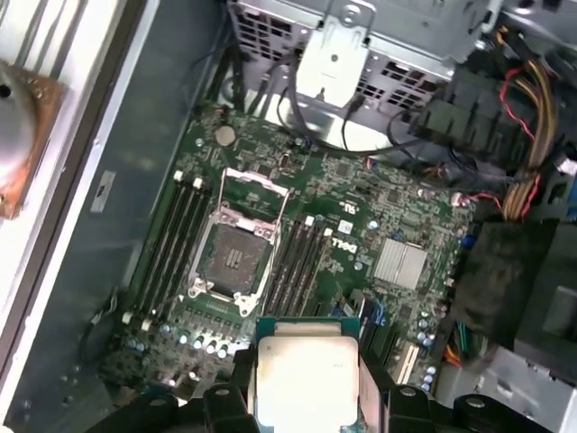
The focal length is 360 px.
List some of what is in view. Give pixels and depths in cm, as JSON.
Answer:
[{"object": "cpu socket", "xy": [236, 257], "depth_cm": 36.1}]

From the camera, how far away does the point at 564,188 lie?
0.290m

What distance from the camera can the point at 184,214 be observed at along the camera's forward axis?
36.0cm

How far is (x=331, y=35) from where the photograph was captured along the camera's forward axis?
0.932 feet

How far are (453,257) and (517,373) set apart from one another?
12.4 centimetres

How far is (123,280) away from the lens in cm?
35.4

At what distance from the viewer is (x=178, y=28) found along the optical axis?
26.2cm

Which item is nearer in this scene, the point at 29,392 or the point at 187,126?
the point at 29,392

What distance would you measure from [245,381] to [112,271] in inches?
9.76

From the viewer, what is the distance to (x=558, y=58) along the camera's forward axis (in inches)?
10.04

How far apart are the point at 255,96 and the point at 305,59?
0.109 meters

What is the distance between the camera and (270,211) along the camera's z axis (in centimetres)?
36.4

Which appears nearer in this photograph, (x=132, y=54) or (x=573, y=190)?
(x=132, y=54)

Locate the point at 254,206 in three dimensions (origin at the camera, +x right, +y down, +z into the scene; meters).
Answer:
(-0.032, -0.014, 0.363)

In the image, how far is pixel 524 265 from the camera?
0.265 metres

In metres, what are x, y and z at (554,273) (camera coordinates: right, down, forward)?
(0.182, 0.037, 0.241)

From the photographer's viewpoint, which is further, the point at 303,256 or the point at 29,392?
the point at 303,256

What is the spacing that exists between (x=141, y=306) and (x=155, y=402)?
283mm
